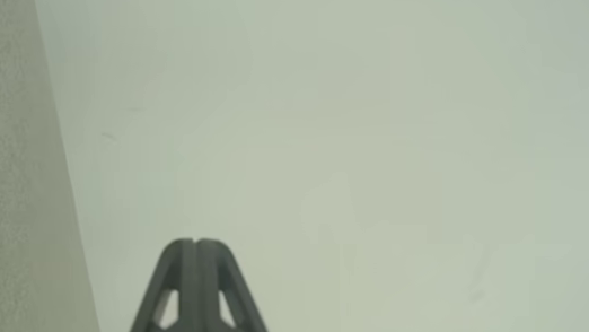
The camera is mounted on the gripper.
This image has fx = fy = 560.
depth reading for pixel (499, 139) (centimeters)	70
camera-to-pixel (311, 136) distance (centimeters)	66
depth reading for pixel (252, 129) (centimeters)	65
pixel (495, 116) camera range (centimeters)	68
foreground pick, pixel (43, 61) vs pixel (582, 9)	pixel (43, 61)
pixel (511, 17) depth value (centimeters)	63
